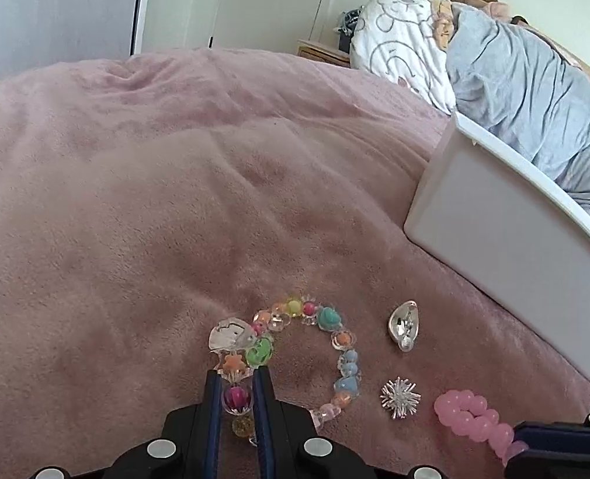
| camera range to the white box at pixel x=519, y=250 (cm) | 23.8 |
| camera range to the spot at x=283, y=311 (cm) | 17.3 |
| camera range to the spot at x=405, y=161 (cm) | 41.0 |
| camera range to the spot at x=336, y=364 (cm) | 16.2 |
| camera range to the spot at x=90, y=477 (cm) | 5.9 |
